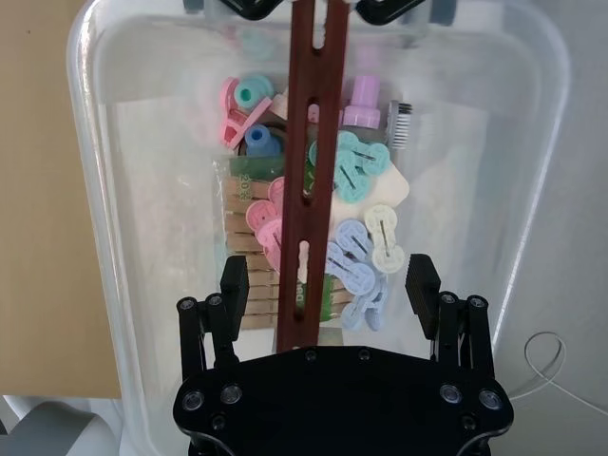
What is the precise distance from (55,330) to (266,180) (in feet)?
1.102

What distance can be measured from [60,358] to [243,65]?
41.3cm

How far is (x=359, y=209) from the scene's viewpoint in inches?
11.75

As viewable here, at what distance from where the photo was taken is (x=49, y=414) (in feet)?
1.703

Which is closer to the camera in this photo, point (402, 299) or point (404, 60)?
point (404, 60)

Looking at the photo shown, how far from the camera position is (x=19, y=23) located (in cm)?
31.5

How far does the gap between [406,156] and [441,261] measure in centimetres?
10.8

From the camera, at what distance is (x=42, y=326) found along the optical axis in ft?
1.416

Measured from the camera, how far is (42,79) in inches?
13.04

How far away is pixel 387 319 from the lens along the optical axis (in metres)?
0.344

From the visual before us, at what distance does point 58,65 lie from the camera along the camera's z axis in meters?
0.327

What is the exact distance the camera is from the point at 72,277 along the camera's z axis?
0.406m

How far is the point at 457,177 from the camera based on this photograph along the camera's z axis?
312 mm

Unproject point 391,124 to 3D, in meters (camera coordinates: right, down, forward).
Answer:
(0.070, -0.081, 0.290)

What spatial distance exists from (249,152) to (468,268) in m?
0.228

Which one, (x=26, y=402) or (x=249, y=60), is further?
(x=26, y=402)

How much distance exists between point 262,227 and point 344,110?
0.109 metres

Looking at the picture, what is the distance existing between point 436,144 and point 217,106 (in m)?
0.177

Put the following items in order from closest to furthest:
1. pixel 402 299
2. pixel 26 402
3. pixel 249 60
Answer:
pixel 249 60
pixel 402 299
pixel 26 402

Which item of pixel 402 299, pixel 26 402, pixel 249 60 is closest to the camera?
pixel 249 60

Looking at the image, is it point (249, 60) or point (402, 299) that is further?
point (402, 299)

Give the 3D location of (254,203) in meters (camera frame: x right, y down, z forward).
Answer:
(-0.037, -0.019, 0.290)

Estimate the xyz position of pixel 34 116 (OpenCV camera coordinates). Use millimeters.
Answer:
(-249, -104, 343)
